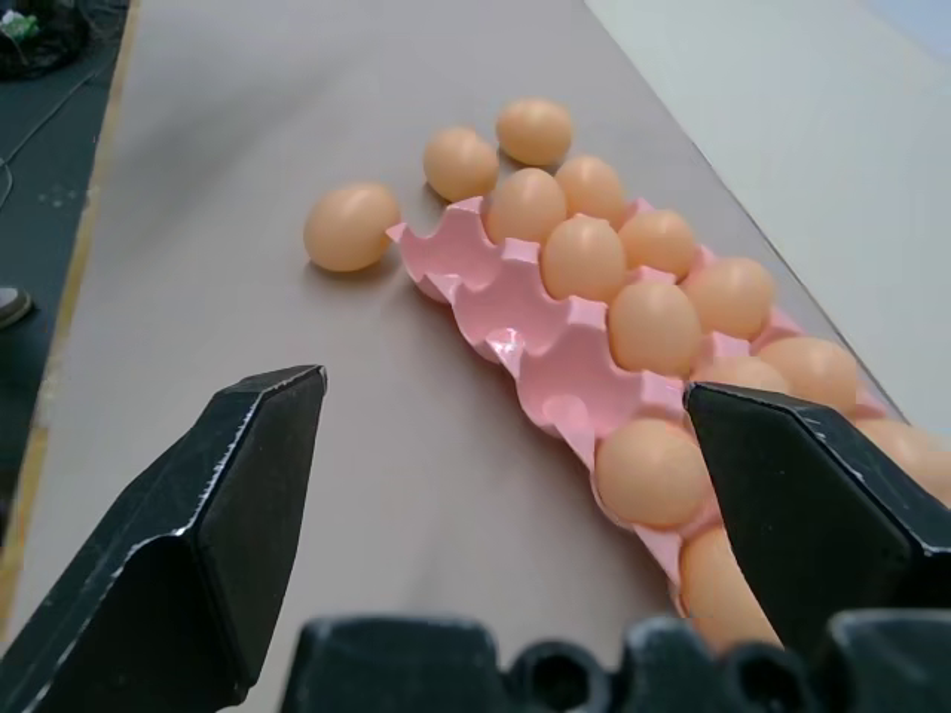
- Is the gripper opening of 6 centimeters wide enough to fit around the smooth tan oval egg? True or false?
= True.
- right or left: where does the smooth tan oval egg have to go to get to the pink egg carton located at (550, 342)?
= right
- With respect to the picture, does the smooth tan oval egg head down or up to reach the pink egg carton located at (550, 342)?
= down
